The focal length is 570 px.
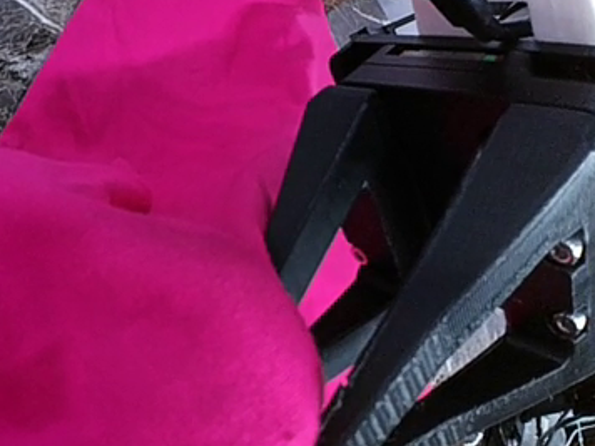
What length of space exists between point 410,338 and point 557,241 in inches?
1.22

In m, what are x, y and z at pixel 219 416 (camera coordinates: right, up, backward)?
(-0.011, -0.028, -0.079)

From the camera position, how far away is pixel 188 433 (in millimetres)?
77

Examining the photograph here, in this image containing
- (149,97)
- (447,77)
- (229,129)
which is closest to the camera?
(447,77)

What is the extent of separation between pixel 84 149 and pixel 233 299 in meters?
0.16

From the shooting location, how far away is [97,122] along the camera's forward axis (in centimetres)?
23.4

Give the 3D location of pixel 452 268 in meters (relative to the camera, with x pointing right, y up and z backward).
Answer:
(0.026, -0.008, -0.093)

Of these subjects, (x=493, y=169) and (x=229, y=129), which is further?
(x=229, y=129)

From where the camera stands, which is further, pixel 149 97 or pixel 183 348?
pixel 149 97

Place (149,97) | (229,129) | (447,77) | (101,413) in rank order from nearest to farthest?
(101,413) < (447,77) < (149,97) < (229,129)

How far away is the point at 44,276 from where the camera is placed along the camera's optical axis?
0.319 ft

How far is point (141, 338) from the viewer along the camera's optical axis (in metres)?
0.09

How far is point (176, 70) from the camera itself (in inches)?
11.38

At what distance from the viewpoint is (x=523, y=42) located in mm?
124

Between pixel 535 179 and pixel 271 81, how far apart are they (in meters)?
0.27

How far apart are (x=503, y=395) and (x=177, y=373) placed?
0.07m

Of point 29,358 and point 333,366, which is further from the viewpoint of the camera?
point 333,366

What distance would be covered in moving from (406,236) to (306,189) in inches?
1.35

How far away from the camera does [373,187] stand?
134 millimetres

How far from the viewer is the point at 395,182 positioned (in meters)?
0.14

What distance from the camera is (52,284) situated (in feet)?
0.31

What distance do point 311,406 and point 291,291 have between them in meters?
0.04

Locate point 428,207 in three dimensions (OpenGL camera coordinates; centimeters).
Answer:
(3.4, 0.4, -14.5)
